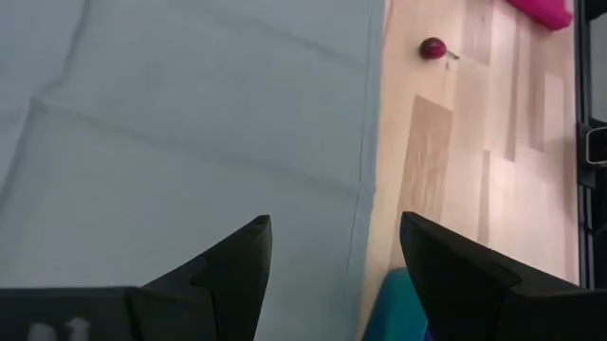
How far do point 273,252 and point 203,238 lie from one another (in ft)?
0.16

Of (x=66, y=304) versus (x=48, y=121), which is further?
(x=48, y=121)

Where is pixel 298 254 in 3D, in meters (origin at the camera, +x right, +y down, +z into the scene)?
(-0.006, 0.059, 0.224)

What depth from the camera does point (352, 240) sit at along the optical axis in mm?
241

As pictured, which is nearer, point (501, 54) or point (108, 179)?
point (108, 179)

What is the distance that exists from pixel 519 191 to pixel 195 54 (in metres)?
0.34

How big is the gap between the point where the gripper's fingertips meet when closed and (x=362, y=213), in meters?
0.14

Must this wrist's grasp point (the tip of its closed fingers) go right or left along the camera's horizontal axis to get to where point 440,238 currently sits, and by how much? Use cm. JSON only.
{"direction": "right", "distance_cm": 2.6}

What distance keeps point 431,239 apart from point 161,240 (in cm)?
17.0

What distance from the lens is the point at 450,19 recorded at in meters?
0.33

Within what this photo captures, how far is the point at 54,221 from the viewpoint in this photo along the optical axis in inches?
6.99

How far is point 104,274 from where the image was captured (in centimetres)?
18.1

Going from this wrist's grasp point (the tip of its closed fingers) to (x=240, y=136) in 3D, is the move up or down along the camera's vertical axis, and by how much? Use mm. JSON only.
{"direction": "up", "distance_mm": 46}

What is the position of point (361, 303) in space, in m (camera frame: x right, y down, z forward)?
(0.042, 0.099, 0.234)

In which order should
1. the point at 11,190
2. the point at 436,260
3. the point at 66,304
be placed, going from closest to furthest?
the point at 66,304, the point at 436,260, the point at 11,190

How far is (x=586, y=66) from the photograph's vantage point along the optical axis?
400mm

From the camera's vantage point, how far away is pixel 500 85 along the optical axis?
0.34 meters

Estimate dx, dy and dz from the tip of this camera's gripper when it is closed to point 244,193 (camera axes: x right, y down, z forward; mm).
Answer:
(-55, -5, 110)

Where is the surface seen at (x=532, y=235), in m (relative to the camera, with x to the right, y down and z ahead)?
(0.233, 0.064, 0.313)

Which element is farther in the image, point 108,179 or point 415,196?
point 415,196

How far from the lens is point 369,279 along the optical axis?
0.24 meters

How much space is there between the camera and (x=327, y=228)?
0.775 feet

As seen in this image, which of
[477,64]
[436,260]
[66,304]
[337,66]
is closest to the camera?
[66,304]

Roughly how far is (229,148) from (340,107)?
0.10 meters

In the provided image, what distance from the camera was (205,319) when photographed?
5.5cm

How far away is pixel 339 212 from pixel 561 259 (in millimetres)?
262

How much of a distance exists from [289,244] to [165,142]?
0.367 ft
